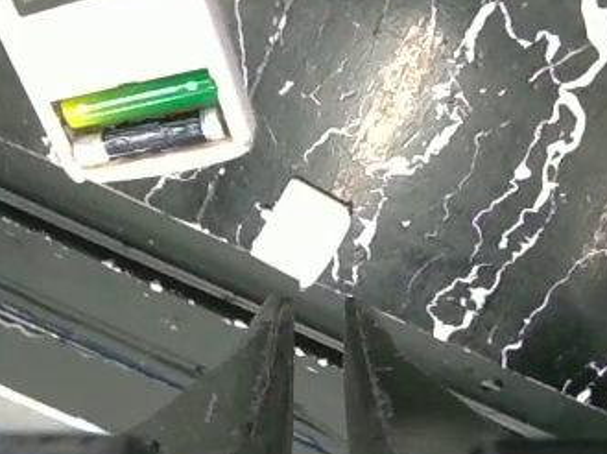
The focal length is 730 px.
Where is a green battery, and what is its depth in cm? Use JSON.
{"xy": [189, 91], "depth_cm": 18.3}
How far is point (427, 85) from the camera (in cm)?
32.0
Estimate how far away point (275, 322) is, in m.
0.128
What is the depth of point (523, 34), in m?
0.302
